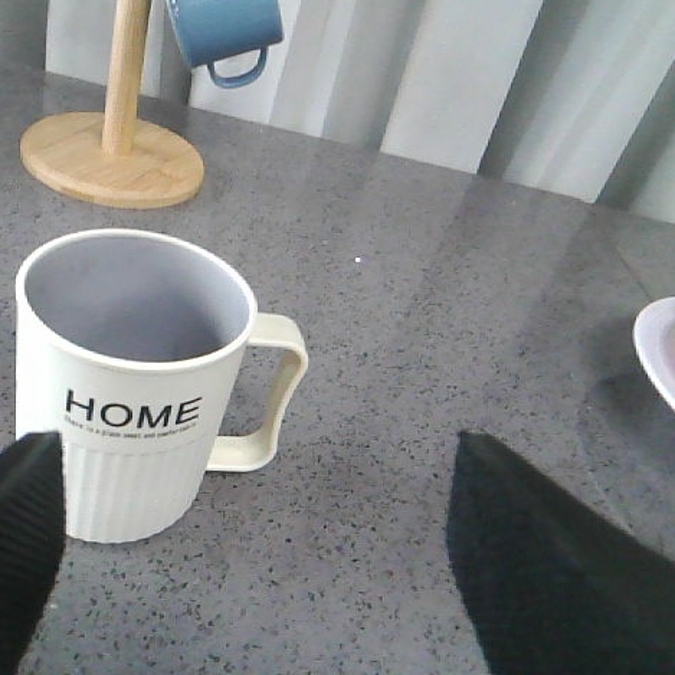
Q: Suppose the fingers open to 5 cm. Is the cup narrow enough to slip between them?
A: no
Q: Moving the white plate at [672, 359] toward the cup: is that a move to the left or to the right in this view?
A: left
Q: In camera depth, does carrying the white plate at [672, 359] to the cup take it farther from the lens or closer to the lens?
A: closer
